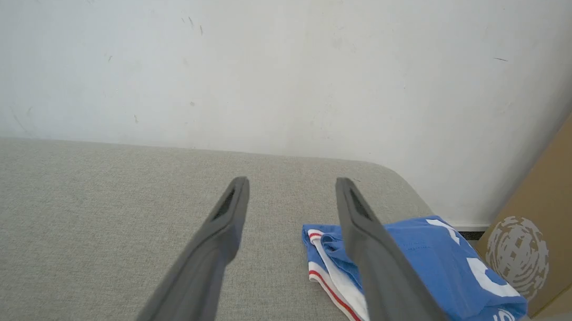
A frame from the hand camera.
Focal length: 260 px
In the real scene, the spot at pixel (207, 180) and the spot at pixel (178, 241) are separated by 0.120 m, point to point.
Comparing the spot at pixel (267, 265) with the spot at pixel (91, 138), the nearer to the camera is the spot at pixel (267, 265).
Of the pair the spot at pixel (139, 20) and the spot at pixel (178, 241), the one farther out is the spot at pixel (139, 20).
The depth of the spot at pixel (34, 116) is 0.567 m.
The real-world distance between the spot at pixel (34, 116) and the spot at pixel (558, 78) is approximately 1.215 m.
